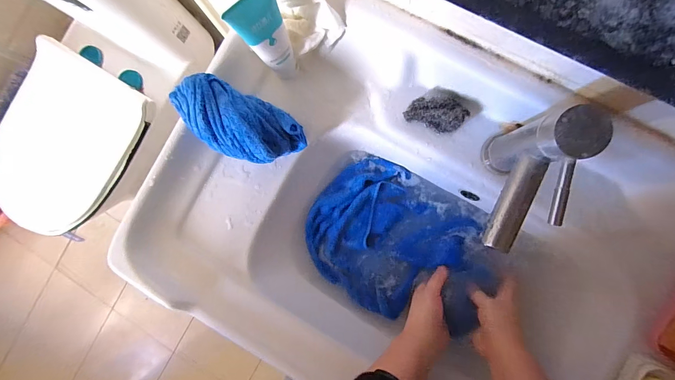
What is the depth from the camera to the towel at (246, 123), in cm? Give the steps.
Edges: (174, 87), (299, 151)
Actual size parallel to the image plane ≈ 18.5 cm
Size in the image = √((299 - 174)² + (151 - 87)²) = 140 px
Focal length ≈ 320 px
Depth = focal length · actual size / size in the image = 320 · 18.5 / 140 = 42.3 cm
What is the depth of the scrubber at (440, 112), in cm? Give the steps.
Edges: (402, 113), (469, 116)
Actual size parallel to the image plane ≈ 8.9 cm
Size in the image = √((469 - 402)² + (116 - 113)²) = 67 px
Depth = focal length · actual size / size in the image = 320 · 8.9 / 67 = 42.5 cm
